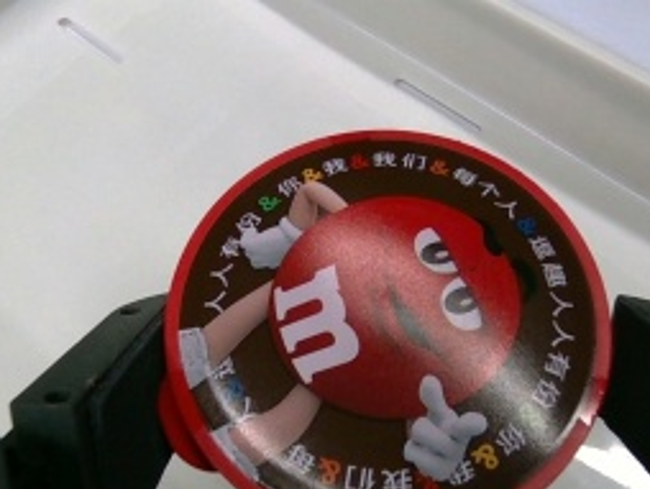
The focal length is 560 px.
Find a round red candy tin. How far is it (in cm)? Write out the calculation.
Location: (387, 339)
Opposite edges: (178, 268), (595, 408)
Apparent span = sqrt((595 - 178)^2 + (408 - 268)^2) = 440 px
Actual span: about 6.7 cm
Depth = focal length * actual span / apparent span = 560 * 6.7 / 440 = 8.5 cm
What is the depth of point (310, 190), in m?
0.09
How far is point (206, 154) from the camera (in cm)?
17.9
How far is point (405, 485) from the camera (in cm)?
7.7
